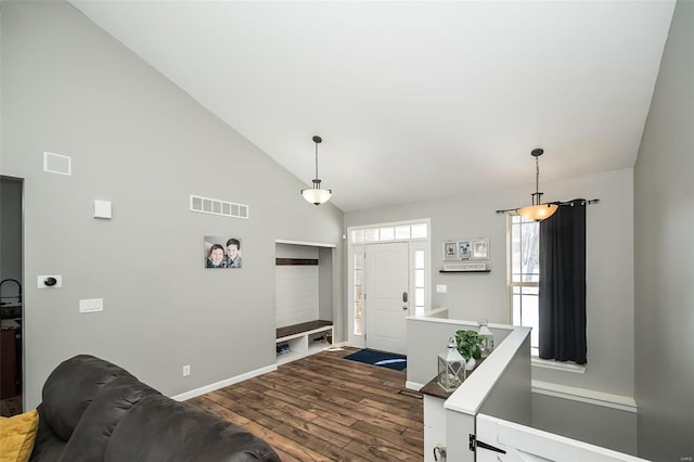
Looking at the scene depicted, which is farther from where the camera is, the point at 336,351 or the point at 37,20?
the point at 336,351

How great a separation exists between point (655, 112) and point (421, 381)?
11.6ft

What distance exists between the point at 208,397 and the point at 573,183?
526 centimetres

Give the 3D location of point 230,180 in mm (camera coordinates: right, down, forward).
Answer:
(-1580, -683, 4371)

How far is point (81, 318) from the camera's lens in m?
3.02

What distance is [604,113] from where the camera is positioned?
2.99 m

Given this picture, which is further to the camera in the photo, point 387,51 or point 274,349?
point 274,349

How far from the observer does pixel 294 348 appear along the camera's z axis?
5672 mm

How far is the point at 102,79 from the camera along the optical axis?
3.24m

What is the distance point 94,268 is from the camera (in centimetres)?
312

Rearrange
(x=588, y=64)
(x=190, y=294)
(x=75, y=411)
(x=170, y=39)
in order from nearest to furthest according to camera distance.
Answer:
(x=75, y=411) < (x=588, y=64) < (x=170, y=39) < (x=190, y=294)

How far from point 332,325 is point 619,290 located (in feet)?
14.2

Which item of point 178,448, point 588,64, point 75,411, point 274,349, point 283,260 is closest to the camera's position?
point 178,448

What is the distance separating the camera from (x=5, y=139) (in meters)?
2.64

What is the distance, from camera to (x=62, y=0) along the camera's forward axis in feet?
9.77

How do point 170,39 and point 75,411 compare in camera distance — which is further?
point 170,39

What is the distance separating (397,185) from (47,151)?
410cm

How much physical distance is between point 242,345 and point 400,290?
8.82ft

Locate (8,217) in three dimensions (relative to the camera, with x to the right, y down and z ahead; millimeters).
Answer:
(-3357, -134, 3195)

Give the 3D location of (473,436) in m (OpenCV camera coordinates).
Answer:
(0.57, 0.93, 1.46)

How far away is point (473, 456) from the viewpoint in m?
1.46

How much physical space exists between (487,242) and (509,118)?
6.62ft

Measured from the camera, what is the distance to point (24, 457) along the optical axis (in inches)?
61.3
